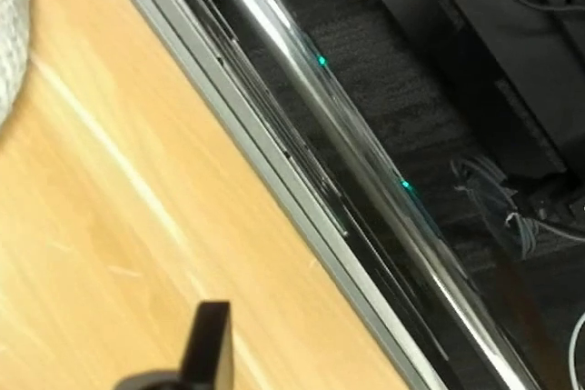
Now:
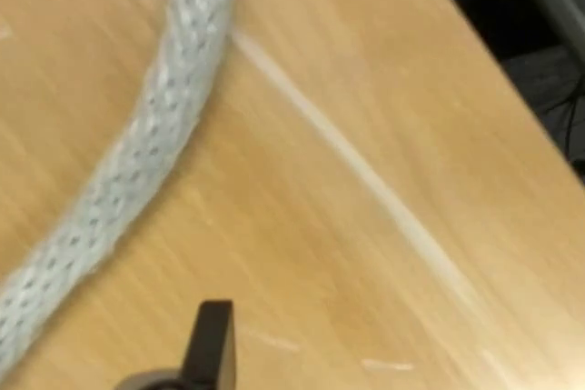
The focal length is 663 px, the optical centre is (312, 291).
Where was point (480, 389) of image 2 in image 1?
[185, 297]
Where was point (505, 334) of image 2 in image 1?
[202, 264]
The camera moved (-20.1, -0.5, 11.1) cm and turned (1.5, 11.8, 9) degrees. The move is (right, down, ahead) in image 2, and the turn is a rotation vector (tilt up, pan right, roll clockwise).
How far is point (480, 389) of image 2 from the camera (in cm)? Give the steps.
In image 1: (185, 297)
Lens distortion: small
Corrected for the turn = (185, 297) rotated by (-1.5, -11.8, -9) degrees = (40, 348)
Shift in x = 40 - 480 = -440 px
Pixels from centre = 40 - 312 = -272 px
Depth = (focal length * move right - pixels from centre * move ahead) / shift = (663 * (-20.1) - (-272) * 11.1) / (-440) = (-13326.3 - (-3019.2)) / (-440) = -10307.1 / (-440) = 23.4 cm
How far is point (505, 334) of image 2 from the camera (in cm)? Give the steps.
In image 1: (202, 264)
Lens distortion: small
Corrected for the turn = (202, 264) rotated by (-1.5, -11.8, -9) degrees = (53, 310)
Shift in x = 53 - 505 = -452 px
Pixels from centre = 53 - 312 = -259 px
Depth = (focal length * move right - pixels from centre * move ahead) / shift = (663 * (-20.1) - (-259) * 11.1) / (-452) = (-13326.3 - (-2874.9)) / (-452) = -10451.4 / (-452) = 23.1 cm
